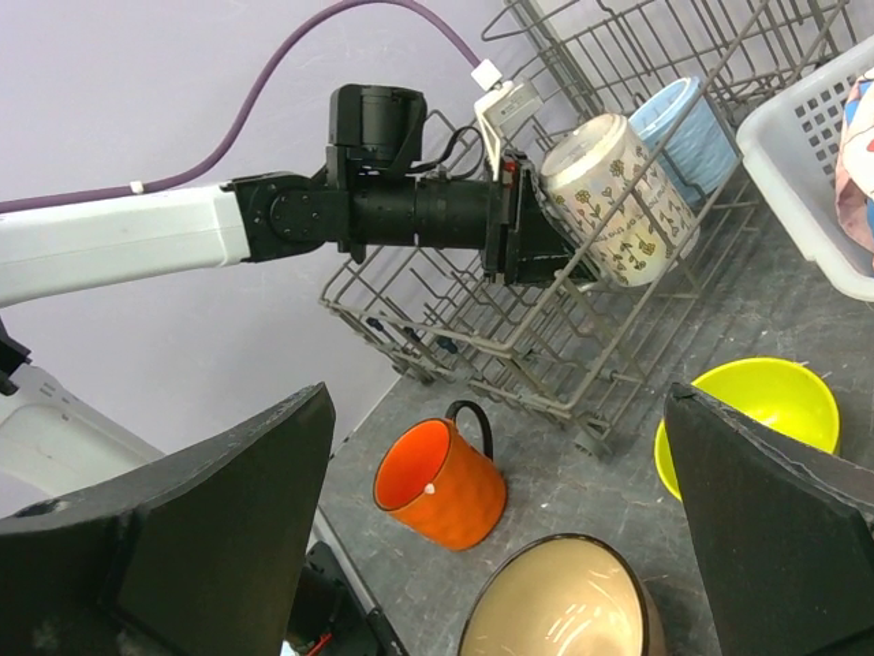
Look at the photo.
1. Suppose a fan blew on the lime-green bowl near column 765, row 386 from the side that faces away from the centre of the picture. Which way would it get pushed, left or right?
left
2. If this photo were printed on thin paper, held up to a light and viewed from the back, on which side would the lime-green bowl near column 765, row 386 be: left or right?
left
